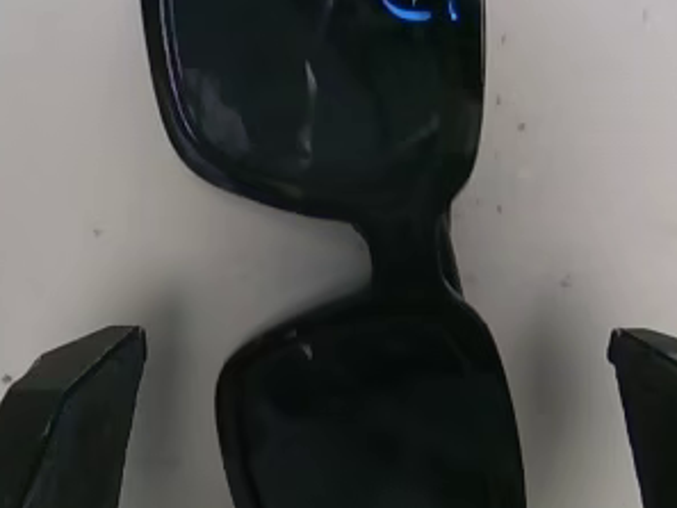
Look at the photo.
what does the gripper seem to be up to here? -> picking up or placing sunglasses
Hey, which is nearer the camera, the spot at <80, 404> or the spot at <454, 156>? -> spot at <80, 404>
Tell me whether the black plastic sunglasses @ <352, 356> is closer to the camera than the spot at <648, 502>. True or false? -> False.
camera to the spot at <488, 46> distance pls
Give it in centimeters. -> 16.2
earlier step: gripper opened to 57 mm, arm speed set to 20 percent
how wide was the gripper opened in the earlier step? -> the gripper was opened to 57 mm.
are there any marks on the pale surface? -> yes, it has a few small dark specks scattered on it.
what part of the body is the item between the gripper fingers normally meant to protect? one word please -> eyes
